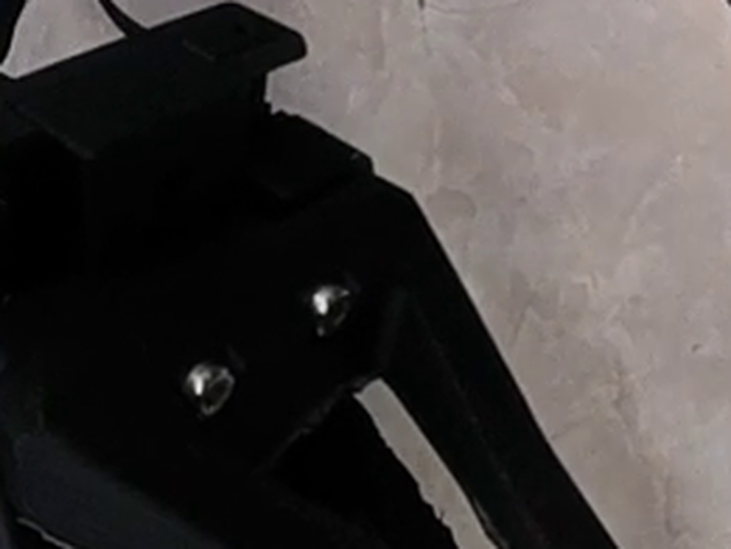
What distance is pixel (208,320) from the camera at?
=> Its depth is about 11.4 centimeters.
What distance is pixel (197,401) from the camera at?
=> Its depth is about 10.9 centimeters.
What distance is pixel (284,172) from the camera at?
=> Its depth is about 13.3 centimeters.
